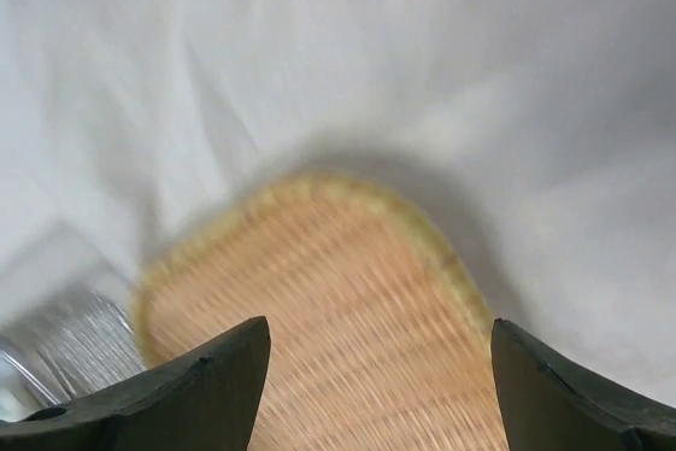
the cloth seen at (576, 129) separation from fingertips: 10 cm
